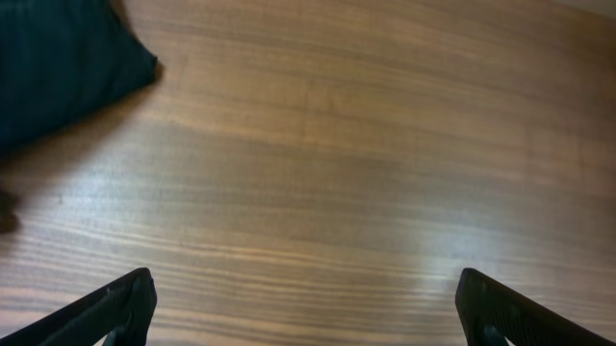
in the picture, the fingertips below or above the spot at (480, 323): above
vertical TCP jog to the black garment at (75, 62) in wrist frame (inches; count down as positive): -1.4
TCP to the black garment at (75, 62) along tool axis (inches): 10.1
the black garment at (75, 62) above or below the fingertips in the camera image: above
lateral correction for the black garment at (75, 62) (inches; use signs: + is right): -9.3
